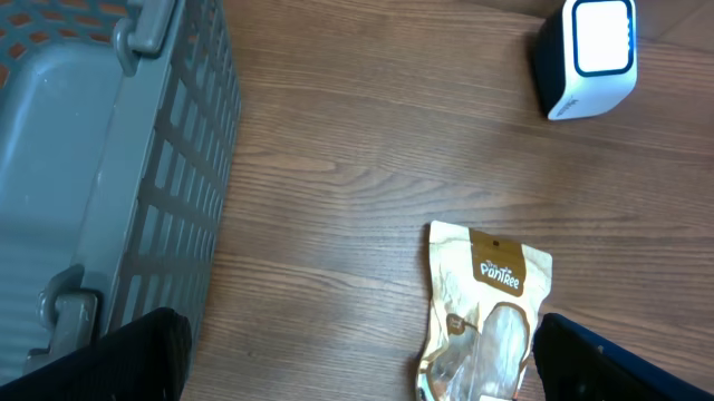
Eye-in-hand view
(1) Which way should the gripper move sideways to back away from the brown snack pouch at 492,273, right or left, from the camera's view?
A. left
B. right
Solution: A. left
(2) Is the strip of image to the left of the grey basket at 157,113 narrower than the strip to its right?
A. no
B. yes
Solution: B. yes
